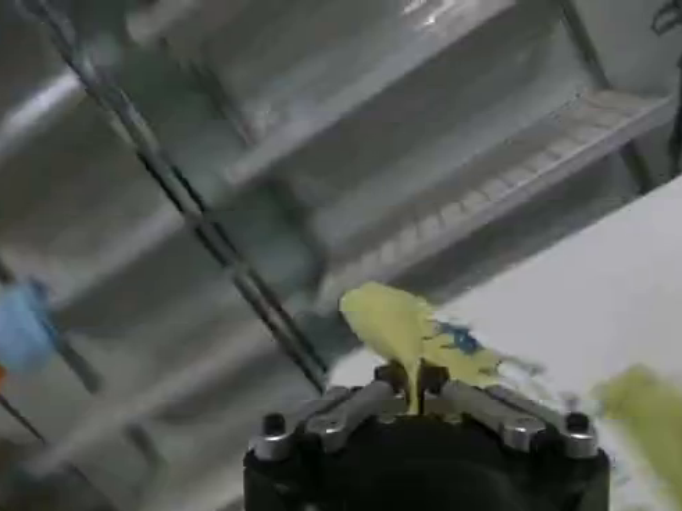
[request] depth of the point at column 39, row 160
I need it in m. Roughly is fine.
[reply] 1.4 metres
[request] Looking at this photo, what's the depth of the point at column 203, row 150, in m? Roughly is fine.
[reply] 1.4 metres
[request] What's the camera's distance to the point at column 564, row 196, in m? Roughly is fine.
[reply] 1.3 metres
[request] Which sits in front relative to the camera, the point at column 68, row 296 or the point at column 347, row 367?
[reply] The point at column 347, row 367
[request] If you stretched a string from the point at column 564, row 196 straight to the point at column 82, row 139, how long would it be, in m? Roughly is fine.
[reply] 1.4 metres
